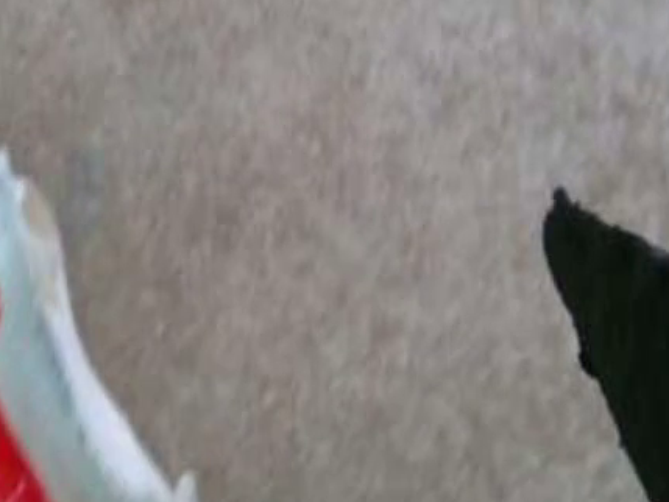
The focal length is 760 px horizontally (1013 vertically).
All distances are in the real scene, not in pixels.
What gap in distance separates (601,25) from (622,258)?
245mm

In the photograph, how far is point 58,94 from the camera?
24.1 centimetres

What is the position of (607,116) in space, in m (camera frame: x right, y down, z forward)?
(0.102, -0.039, 0.319)

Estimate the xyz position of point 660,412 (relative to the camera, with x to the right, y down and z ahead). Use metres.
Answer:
(0.042, 0.016, 0.110)

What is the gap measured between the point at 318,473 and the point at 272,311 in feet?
0.13

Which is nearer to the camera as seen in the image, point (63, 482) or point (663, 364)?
point (663, 364)

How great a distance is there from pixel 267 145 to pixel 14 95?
86 millimetres

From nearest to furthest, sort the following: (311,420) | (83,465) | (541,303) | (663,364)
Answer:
(663,364) < (83,465) < (311,420) < (541,303)

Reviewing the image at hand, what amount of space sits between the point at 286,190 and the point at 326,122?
0.095 ft

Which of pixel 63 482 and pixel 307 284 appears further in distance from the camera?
pixel 307 284

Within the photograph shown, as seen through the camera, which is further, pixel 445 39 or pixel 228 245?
pixel 445 39

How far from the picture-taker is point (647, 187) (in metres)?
0.31

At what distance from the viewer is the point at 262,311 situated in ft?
0.77

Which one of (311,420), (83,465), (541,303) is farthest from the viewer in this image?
(541,303)

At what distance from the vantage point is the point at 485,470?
238 mm

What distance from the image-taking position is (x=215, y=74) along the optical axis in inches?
10.48

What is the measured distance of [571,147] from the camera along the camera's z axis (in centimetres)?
30.6

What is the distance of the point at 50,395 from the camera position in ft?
0.44

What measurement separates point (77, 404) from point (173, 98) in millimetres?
138

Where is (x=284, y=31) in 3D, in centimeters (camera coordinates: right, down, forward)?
(-1.9, -6.1, 28.5)

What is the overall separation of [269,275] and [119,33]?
86mm

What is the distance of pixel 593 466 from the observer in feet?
0.82

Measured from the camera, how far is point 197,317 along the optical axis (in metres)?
0.23
